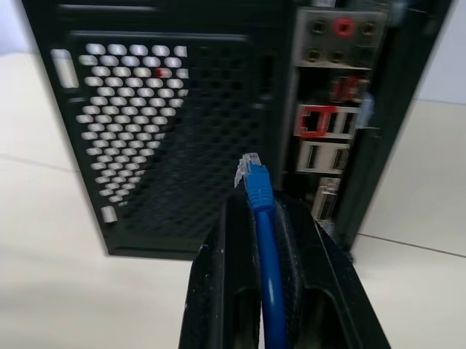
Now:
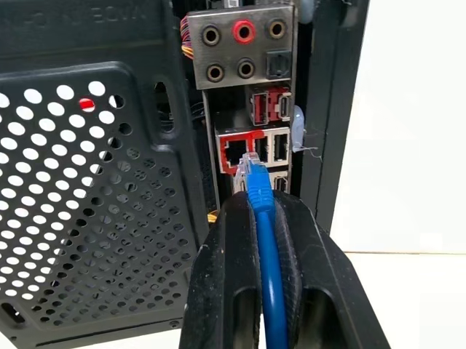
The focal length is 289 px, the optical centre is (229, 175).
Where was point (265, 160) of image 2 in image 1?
[331, 131]
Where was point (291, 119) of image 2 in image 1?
[362, 102]
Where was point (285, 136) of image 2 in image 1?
[352, 115]
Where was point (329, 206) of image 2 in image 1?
[373, 185]
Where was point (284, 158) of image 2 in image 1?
[348, 133]
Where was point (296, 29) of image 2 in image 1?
[382, 30]
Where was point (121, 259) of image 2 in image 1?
[195, 193]
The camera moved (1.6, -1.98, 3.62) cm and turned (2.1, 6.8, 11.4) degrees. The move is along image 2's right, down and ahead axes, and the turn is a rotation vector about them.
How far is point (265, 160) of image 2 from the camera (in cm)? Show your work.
In image 1: (331, 131)
Lens distortion: small
Without the rotation = (331, 131) rotated by (-2.1, -6.8, -11.4) degrees = (284, 128)
Parallax in y = 128 - 160 = -32 px
Pixels from centre = 128 - 175 = -47 px
Depth = (focal length * move down - pixels from centre * move ahead) / parallax = (289 * (-1.98) - (-47) * 3.62) / (-32) = (-572.22 - (-170.14)) / (-32) = -402.08 / (-32) = 12.6 cm
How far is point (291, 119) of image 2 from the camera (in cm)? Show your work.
In image 1: (362, 102)
Lens distortion: small
Without the rotation = (362, 102) rotated by (-2.1, -6.8, -11.4) degrees = (307, 96)
Parallax in y = 96 - 119 = -23 px
Pixels from centre = 96 - 175 = -79 px
Depth = (focal length * move down - pixels from centre * move ahead) / parallax = (289 * (-1.98) - (-79) * 3.62) / (-23) = (-572.22 - (-285.98)) / (-23) = -286.24 / (-23) = 12.4 cm
